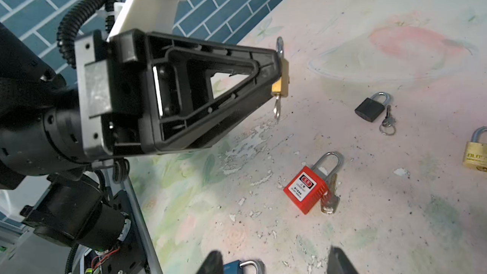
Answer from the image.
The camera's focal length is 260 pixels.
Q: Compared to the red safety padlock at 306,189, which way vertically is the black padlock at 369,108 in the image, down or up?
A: up
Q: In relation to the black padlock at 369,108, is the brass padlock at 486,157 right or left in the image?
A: right
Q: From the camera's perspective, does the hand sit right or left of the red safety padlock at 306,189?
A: left
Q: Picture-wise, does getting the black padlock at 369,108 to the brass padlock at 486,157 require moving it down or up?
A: down
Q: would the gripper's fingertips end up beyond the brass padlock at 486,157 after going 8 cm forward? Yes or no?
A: no
